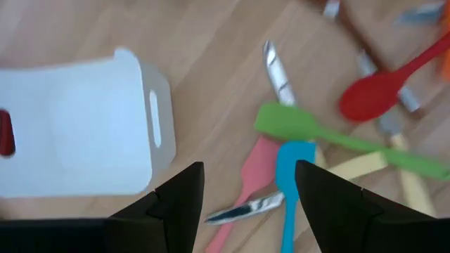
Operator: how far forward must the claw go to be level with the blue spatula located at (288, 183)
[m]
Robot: The approach-axis offset between the TCP and the blue spatula located at (288, 183) is 0.110 meters.
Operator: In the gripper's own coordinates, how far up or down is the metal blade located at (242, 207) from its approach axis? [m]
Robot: The TCP, moving up or down in the tool frame to center on the metal blade located at (242, 207), needs to go 0.127 meters down.
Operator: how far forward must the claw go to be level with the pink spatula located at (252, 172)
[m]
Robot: The approach-axis offset between the TCP and the pink spatula located at (252, 172) is 0.141 meters.
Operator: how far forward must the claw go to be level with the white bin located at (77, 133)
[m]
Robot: The approach-axis offset between the TCP and the white bin located at (77, 133) is 0.134 meters.
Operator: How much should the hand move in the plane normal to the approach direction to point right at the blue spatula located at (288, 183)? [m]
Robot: In the gripper's frame, pointing the fingers straight at the blue spatula located at (288, 183) calls for a shift of 0.055 meters right and 0.080 meters down.
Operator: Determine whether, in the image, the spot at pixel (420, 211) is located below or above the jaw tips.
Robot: The spot at pixel (420, 211) appears below the jaw tips in the image.
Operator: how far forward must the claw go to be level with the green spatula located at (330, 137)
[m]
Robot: The approach-axis offset between the TCP and the green spatula located at (330, 137) is 0.127 meters.
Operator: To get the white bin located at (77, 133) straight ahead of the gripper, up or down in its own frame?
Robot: In the tool frame, the vertical direction toward the white bin located at (77, 133) is down.
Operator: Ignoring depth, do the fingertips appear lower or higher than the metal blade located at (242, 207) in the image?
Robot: The fingertips are higher in the image.
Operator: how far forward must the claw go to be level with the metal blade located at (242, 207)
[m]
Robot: The approach-axis offset between the TCP and the metal blade located at (242, 207) is 0.128 meters.
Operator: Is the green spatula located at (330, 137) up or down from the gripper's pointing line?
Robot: In the tool frame, pointing straight at the green spatula located at (330, 137) requires the gripper to move down.
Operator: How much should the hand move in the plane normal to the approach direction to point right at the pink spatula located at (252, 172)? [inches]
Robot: To line the gripper up with the pink spatula located at (252, 172) in its own frame, it should move 0.8 inches right and 3.4 inches down.
